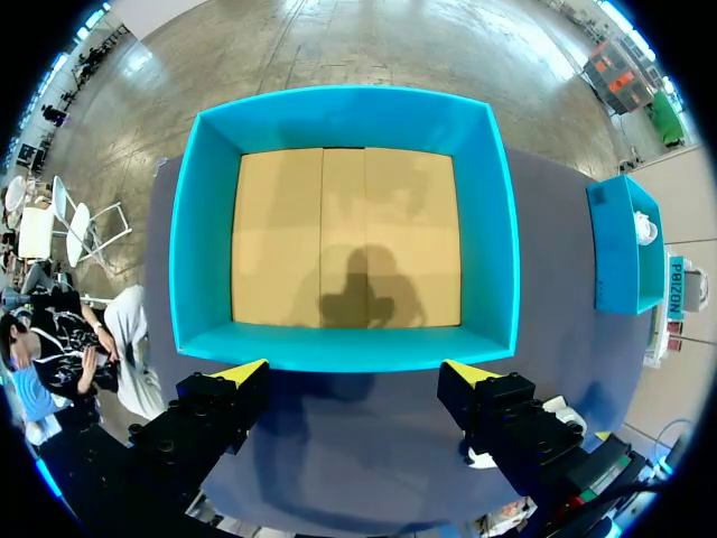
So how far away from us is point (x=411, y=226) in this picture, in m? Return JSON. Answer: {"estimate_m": 0.339}
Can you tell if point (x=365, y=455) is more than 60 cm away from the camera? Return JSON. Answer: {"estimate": false}
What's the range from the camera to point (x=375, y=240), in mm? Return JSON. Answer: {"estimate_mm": 339}
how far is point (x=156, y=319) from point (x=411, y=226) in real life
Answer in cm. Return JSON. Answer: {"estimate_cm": 50.5}
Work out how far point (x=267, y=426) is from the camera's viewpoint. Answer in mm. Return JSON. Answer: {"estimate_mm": 342}
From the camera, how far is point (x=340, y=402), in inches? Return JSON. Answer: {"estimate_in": 13.5}
